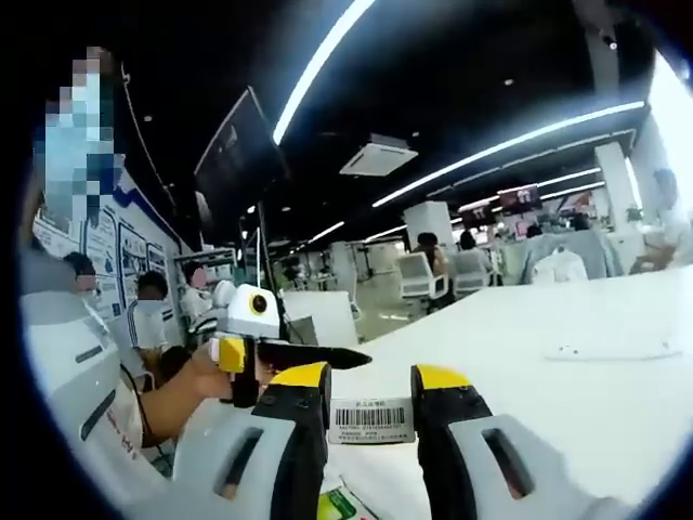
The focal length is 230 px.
Operator: From the camera's point of view, is point [553, 178] more than 260 cm away?
Robot: Yes.
Operator: How far is the red-and-white medicine box at [371, 419] from me, looking through this camera?
Robot: Roughly 8 cm.
Operator: Does the camera see point [471, 197] from a shorter distance than point [480, 392]?
Robot: No.
Operator: Is the distance from the camera to point [361, 415] greater than the distance to point [527, 217]?
Robot: No.
Operator: I'd like to know the distance between point [471, 197] and the red-and-white medicine box at [371, 419].
Robot: Roughly 556 cm.
Operator: how far away is point [358, 209] from the camera in this shot
Robot: Roughly 496 cm.
